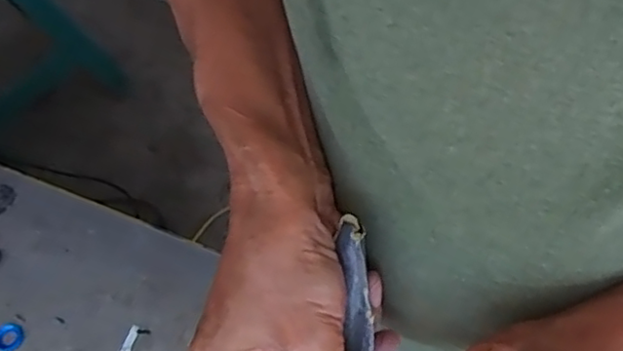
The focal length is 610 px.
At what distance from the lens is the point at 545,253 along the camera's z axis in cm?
24.7

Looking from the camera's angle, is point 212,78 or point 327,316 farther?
point 212,78

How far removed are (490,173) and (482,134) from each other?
17mm

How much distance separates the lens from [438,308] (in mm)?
279

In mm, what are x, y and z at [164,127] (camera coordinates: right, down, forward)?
(-346, -108, 1630)

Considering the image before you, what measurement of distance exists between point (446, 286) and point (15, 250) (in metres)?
0.437

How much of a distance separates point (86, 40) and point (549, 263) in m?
1.610

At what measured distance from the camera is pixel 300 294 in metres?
0.259

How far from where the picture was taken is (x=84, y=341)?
0.524 meters

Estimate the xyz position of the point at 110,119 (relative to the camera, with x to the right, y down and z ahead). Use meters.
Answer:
(-0.462, -0.122, 1.604)

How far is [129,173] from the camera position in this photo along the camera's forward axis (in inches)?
61.89

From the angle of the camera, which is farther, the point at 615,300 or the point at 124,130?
the point at 124,130

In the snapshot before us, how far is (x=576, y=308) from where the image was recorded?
0.244 meters

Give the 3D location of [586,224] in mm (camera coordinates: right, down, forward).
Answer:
(114, 20, 237)

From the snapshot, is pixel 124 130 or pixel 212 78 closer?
pixel 212 78

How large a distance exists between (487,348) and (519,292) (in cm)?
3.1

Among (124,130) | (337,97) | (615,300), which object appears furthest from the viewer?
(124,130)

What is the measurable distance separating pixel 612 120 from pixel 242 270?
16.3 centimetres

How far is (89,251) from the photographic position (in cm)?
56.1

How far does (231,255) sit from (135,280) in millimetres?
294

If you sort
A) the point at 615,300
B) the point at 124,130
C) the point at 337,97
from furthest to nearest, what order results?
the point at 124,130
the point at 337,97
the point at 615,300

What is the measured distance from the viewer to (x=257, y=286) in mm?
263

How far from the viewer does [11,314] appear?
0.548 meters
